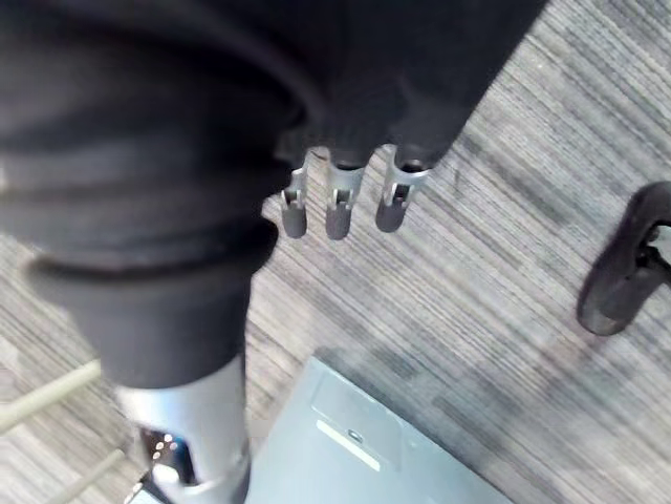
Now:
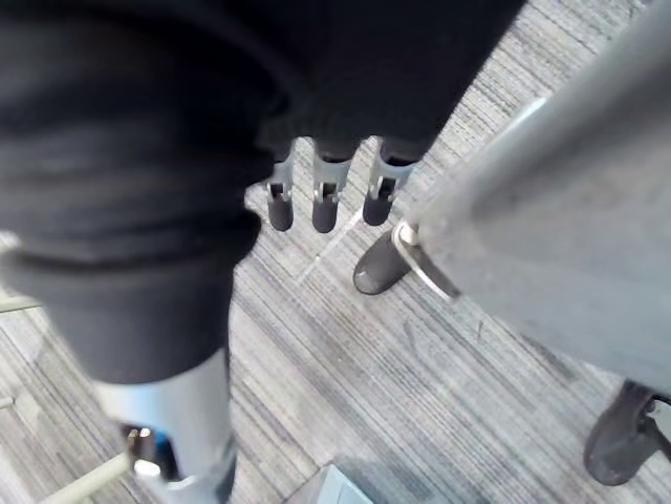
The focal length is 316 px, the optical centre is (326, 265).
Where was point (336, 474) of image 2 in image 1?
[316, 364]
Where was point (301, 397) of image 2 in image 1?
[272, 294]
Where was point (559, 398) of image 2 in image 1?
[547, 249]
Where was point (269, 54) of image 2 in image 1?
on the gripper
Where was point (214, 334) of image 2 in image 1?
on the gripper
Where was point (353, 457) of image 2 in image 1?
[334, 347]
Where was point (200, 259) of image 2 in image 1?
on the gripper
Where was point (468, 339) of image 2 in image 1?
[443, 195]
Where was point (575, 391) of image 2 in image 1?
[565, 236]
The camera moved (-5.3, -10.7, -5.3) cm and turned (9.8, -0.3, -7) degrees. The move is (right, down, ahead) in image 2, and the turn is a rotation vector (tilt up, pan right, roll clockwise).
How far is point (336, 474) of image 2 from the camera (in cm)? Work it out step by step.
Same point in image 1: (316, 364)
Lens distortion: small
Without the rotation = (316, 364) rotated by (-9.8, 0.3, 7) degrees = (301, 425)
Parallax in y = 425 - 474 = -49 px
Pixels from centre = 425 - 265 = 160 px
Depth = (focal length × move down - pixels from centre × move ahead) / parallax = (316 × (-10.7) - 160 × (-5.3)) / (-49) = (-3381.2 - (-848)) / (-49) = -2533.2 / (-49) = 51.7 cm
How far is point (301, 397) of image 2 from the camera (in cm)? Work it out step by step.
Same point in image 1: (272, 294)
Lens distortion: small
Without the rotation = (272, 294) rotated by (-9.8, 0.3, 7) degrees = (266, 343)
Parallax in y = 343 - 397 = -54 px
Pixels from centre = 343 - 265 = 78 px
Depth = (focal length × move down - pixels from centre × move ahead) / parallax = (316 × (-10.7) - 78 × (-5.3)) / (-54) = (-3381.2 - (-413.4)) / (-54) = -2967.8 / (-54) = 55.0 cm
